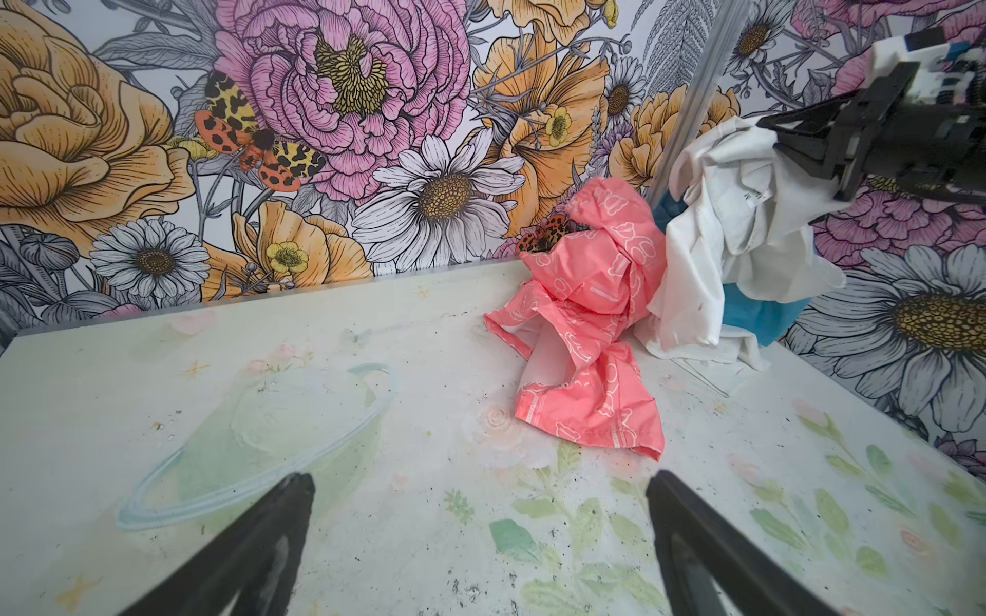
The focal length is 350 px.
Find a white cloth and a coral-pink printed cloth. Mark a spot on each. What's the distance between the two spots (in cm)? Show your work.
White cloth: at (714, 256), depth ≈ 41.0 cm
Coral-pink printed cloth: at (591, 319), depth ≈ 53.5 cm
Difference across the image ≈ 13.1 cm
Depth difference = 53.5 - 41.0 = 12.5 cm
Distance = √(difference across the image² + depth difference²) = √(13.1² + 12.5²) = 18.1 cm
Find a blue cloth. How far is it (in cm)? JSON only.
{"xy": [757, 314], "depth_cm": 57.4}
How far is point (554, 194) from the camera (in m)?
0.752
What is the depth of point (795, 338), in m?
0.683
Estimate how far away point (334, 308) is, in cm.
55.9
